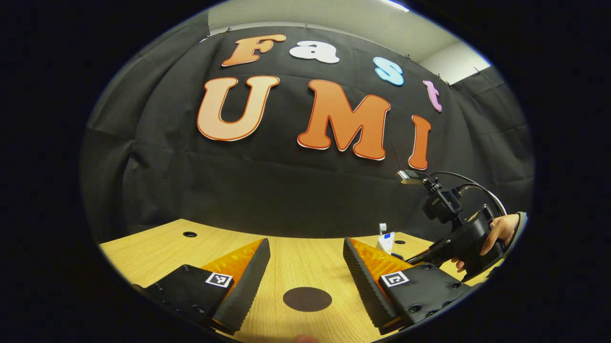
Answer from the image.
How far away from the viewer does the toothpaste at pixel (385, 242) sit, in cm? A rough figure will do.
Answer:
I'd estimate 23 cm.
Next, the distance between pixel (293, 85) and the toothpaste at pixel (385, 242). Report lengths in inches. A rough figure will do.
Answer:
Just about 24 in.
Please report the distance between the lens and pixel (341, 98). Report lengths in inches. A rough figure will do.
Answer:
Maybe 20 in.
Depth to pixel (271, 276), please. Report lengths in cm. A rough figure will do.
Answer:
About 30 cm from the camera.
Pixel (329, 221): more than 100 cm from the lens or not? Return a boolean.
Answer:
false
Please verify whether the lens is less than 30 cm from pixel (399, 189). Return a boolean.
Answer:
false
